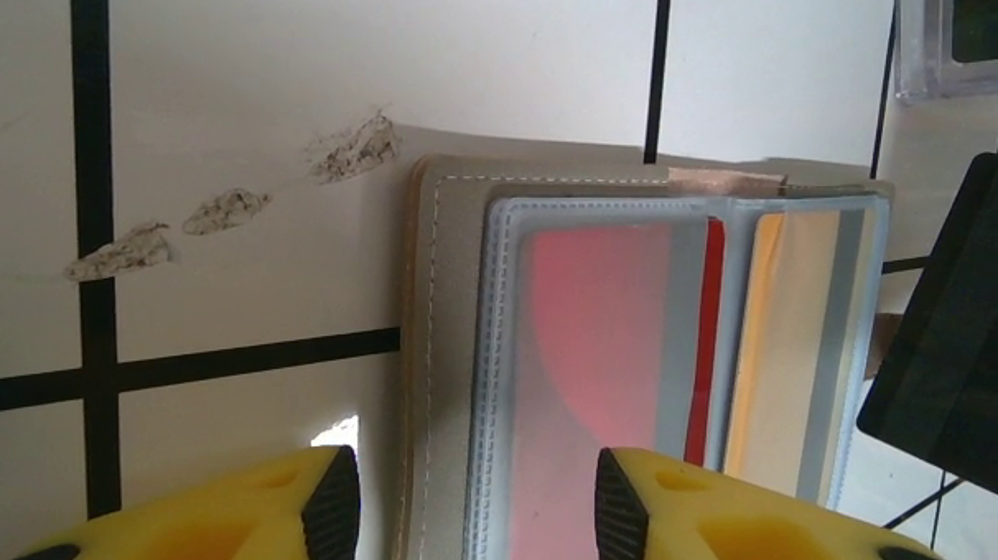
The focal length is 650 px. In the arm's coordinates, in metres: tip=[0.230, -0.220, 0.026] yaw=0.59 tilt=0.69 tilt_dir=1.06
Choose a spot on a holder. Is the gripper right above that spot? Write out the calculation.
Holder: at (440, 336)
Going straight down, the gripper lands at: (429, 443)
Offset right in the picture ~ 0.003 m
Offset up in the picture ~ 0.016 m
Picture right, in the arm's axes = (cos(yaw), sin(yaw)) = (cos(0.59), sin(0.59)) = (0.831, 0.556)
Picture up, in the arm's axes = (-sin(yaw), cos(yaw)) = (-0.556, 0.831)
Move = offset right * picture right + offset up * picture up = 0.003 * (0.831, 0.556) + 0.016 * (-0.556, 0.831) = (-0.006, 0.015) m
New position = tip + move = (0.230, -0.220) + (-0.006, 0.015) = (0.224, -0.205) m
Length of the move = sqrt((-0.006)**2 + 0.015**2) = 0.016 m
Lined up (within 0.02 m)? 0.016 < 0.02, so yes
